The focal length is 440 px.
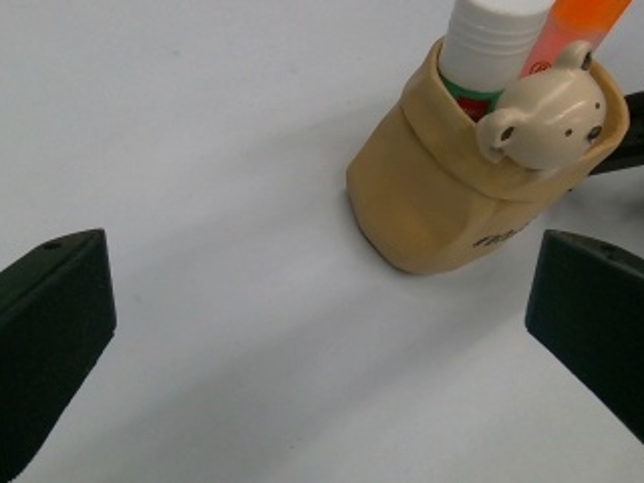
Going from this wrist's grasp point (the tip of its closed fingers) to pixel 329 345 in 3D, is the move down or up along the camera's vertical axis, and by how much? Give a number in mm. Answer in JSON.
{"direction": "down", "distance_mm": 39}

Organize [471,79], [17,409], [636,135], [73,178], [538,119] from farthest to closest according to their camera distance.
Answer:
[636,135] > [73,178] > [471,79] > [538,119] > [17,409]

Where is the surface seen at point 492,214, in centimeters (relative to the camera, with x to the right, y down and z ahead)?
(5.9, -1.0, 15.7)

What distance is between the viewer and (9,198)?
16.8 cm

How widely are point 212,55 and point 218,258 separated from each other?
0.122 m

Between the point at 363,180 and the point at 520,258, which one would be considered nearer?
the point at 363,180

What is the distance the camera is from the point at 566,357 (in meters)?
0.088

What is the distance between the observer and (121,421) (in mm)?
143

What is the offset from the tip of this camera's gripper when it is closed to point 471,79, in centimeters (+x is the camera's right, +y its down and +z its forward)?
(4.4, -5.2, 2.7)

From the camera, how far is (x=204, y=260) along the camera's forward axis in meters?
0.178

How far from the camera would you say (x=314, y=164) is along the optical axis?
0.707 ft

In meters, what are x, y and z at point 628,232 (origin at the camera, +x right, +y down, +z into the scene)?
(0.167, -0.005, 0.249)

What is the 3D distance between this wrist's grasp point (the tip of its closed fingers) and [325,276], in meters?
0.078

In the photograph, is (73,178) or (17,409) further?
(73,178)

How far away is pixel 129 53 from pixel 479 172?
18.4cm

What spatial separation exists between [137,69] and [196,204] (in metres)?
0.085

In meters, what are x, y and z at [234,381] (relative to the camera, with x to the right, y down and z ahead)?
(-0.032, 0.052, 0.159)

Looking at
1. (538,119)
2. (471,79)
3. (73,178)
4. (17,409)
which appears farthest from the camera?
(73,178)

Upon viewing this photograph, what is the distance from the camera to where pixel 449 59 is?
5.48 inches

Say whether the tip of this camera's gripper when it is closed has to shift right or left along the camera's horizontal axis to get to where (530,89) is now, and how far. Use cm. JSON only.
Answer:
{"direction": "right", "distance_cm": 5.3}

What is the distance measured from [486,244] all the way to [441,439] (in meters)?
0.078

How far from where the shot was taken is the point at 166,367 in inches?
6.09

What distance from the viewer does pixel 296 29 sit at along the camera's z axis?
0.260 metres

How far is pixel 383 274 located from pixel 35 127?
6.64 inches

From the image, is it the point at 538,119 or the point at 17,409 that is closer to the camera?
the point at 17,409

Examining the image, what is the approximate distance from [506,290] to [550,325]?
12.5cm

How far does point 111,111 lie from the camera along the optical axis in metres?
0.200
